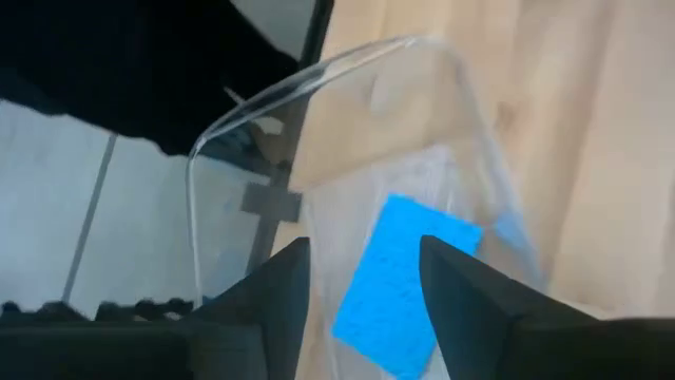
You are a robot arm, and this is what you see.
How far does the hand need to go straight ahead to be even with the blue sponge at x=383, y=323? 76 millimetres
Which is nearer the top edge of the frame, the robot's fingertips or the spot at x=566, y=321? The robot's fingertips
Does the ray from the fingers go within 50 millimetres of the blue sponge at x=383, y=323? No
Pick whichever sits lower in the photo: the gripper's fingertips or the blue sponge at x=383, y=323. The blue sponge at x=383, y=323
